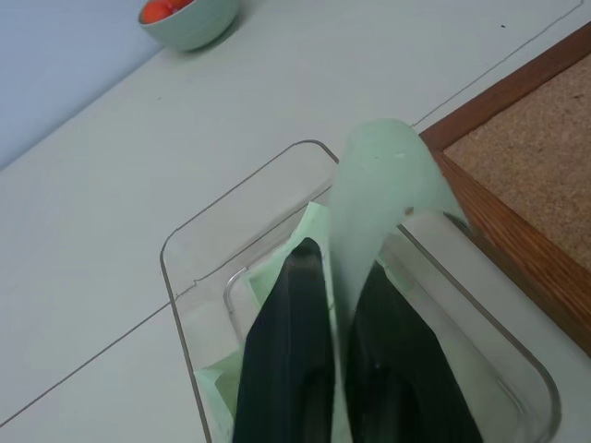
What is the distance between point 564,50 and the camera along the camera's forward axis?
199 mm

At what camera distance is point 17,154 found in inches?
21.26

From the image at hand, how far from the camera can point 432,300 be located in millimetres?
164

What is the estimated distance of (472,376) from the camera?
141 mm

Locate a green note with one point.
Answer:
(374,198)

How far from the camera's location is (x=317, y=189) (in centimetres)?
23.5

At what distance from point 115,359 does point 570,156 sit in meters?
0.277

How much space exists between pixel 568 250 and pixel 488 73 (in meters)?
0.134

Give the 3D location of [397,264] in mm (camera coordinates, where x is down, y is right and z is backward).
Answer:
(20, 50, -181)

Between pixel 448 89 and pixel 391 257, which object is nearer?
pixel 391 257

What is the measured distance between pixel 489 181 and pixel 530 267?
49 millimetres

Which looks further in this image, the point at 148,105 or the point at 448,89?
the point at 148,105

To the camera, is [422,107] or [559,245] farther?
[422,107]

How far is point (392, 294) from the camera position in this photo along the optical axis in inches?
2.76

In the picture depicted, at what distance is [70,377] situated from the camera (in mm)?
240

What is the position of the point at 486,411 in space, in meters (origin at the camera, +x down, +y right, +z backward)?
(0.069, 0.070, -0.132)

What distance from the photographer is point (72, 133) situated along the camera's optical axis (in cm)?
48.2

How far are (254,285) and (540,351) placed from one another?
0.446 feet
